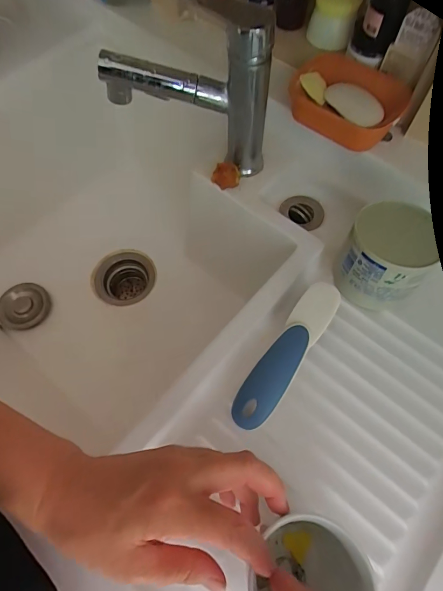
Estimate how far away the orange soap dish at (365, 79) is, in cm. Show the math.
Opposite edges: (295, 72), (393, 124)
Real span across the view: about 13.7 cm
Apparent span = sqrt((393 - 295)^2 + (124 - 72)^2) = 111 px
Focal length: about 360 px
Distance from the camera = focal length * real span / apparent span = 360 * 13.7 / 111 = 44.4 cm
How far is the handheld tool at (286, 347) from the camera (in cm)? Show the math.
Opposite edges: (332, 285), (238, 427)
Real span across the view: about 17.3 cm
Apparent span = sqrt((332 - 238)^2 + (427 - 285)^2) = 170 px
Distance from the camera = focal length * real span / apparent span = 360 * 17.3 / 170 = 36.6 cm
